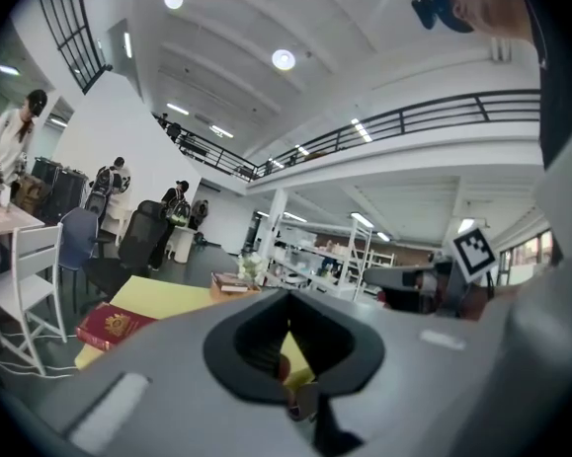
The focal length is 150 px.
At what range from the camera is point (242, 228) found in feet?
21.381

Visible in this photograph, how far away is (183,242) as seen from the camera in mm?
2813

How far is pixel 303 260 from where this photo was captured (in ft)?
9.161

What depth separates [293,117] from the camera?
4.534 m

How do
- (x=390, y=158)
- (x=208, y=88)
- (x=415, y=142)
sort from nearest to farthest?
(x=415, y=142) < (x=390, y=158) < (x=208, y=88)

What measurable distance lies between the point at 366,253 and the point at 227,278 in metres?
2.178

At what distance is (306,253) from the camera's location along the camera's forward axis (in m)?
2.834

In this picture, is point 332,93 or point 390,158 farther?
point 332,93

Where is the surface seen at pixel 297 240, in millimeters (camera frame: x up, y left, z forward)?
(-224, -223, 2786)

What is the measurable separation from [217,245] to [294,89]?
6663mm

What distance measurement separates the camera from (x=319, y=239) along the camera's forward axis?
6.459m

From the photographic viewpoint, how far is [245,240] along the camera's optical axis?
665.0 cm

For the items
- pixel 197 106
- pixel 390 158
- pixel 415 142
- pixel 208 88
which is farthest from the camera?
pixel 197 106

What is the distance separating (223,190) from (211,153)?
1.568 m

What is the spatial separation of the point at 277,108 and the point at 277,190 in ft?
12.963

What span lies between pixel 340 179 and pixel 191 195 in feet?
10.714

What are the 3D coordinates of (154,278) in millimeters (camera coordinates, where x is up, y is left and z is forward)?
(-812, 2004, 1808)

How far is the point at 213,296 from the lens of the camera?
788mm

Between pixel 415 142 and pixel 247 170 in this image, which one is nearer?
pixel 415 142

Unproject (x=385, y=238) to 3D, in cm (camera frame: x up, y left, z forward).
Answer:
(-45.4, -403.4, 539.7)

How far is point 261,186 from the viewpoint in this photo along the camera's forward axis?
15.085 ft

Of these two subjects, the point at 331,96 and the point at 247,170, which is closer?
the point at 331,96

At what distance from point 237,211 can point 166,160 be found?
3752 millimetres
